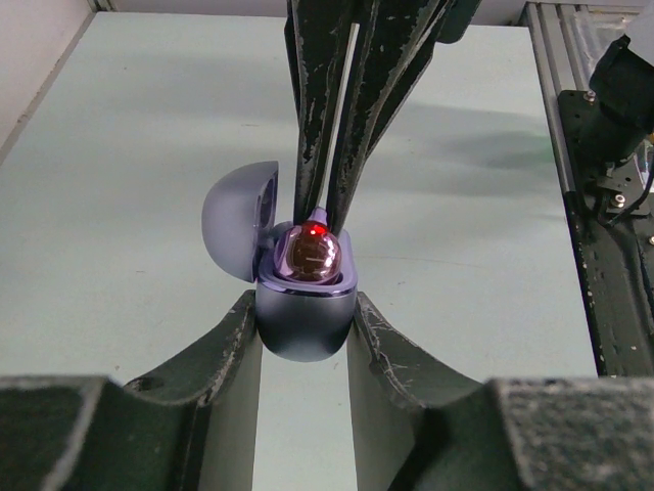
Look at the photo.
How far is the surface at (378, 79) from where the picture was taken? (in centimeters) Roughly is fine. Roughly 11 cm from the viewpoint.
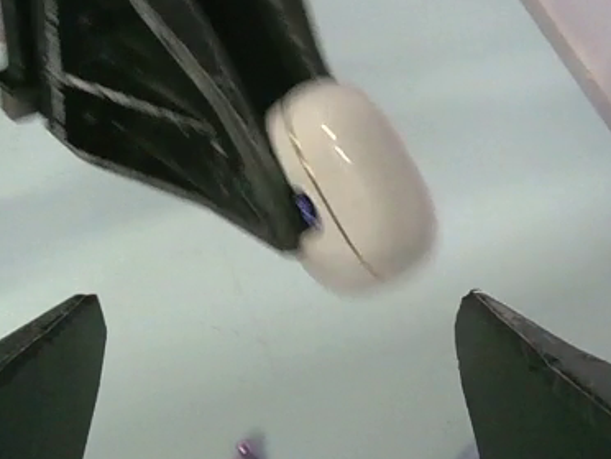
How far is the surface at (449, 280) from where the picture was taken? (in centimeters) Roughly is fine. Roughly 60 cm from the viewpoint.
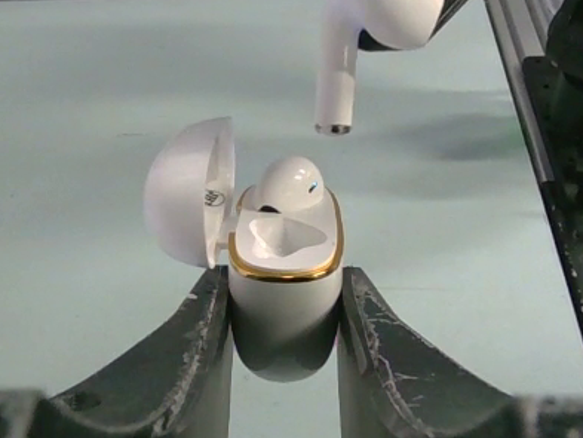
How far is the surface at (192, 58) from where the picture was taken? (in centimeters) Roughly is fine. Roughly 71 cm from the viewpoint.
